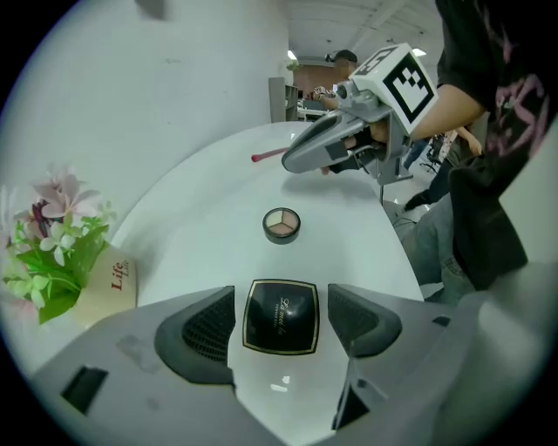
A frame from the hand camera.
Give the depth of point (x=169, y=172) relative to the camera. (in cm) 30.3 centimeters
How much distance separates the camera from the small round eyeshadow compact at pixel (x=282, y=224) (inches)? 6.5 inches
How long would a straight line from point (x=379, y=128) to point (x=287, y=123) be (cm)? 62.6 centimeters
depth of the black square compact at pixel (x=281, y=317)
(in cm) 9.9 centimeters
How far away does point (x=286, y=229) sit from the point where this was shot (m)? 0.160 meters
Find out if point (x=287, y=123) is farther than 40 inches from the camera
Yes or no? no
